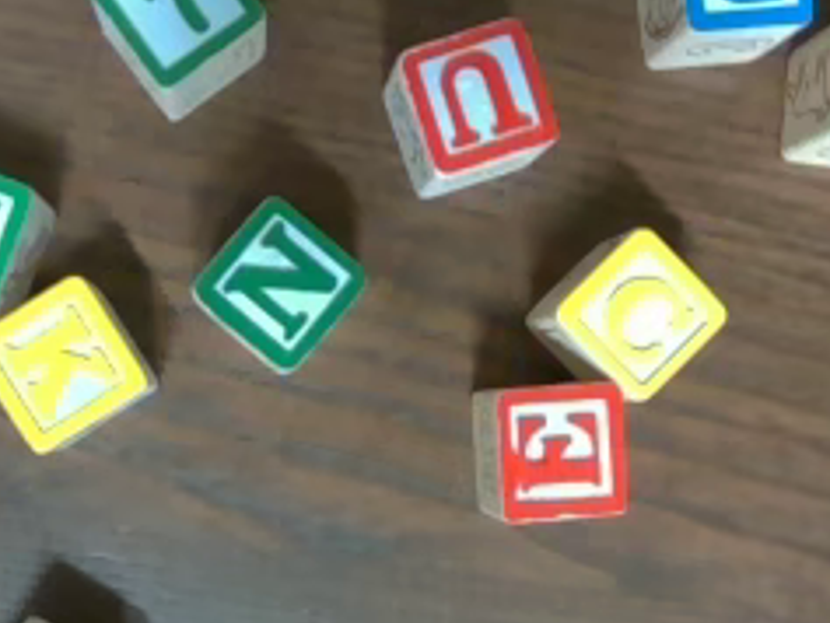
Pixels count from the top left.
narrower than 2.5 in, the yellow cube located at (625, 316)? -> Yes
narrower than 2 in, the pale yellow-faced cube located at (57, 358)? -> Yes
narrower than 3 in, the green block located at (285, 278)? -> Yes
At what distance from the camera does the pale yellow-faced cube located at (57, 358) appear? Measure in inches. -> 10.0 in
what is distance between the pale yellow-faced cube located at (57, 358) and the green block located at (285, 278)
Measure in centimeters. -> 5.4 cm
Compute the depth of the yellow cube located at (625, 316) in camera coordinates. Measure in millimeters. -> 259 mm
